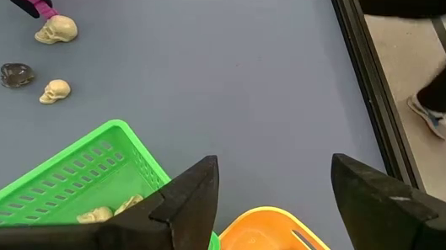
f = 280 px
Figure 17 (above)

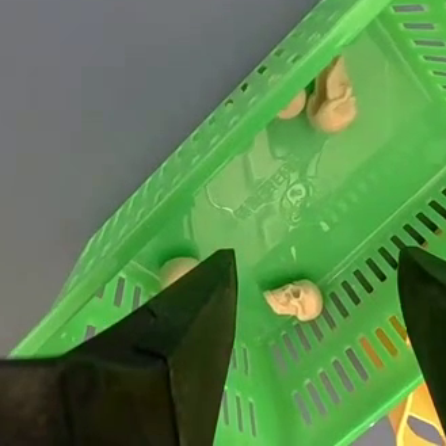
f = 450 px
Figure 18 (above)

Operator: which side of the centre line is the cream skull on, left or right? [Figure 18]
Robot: right
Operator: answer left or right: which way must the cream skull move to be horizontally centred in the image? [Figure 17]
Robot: right
